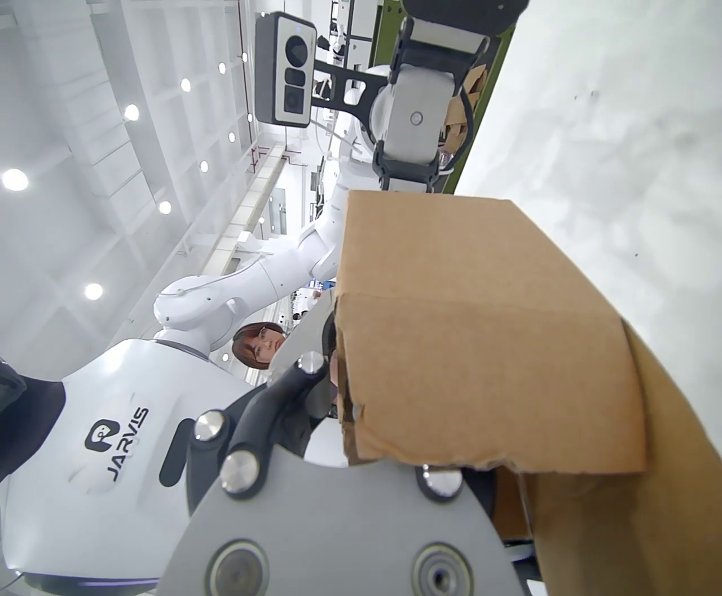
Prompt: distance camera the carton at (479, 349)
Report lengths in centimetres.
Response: 7

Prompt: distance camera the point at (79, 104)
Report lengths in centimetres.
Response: 327

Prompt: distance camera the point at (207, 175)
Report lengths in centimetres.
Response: 582

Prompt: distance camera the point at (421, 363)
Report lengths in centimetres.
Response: 7

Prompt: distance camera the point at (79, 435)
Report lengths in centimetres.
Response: 26

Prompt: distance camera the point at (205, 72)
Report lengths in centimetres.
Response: 515

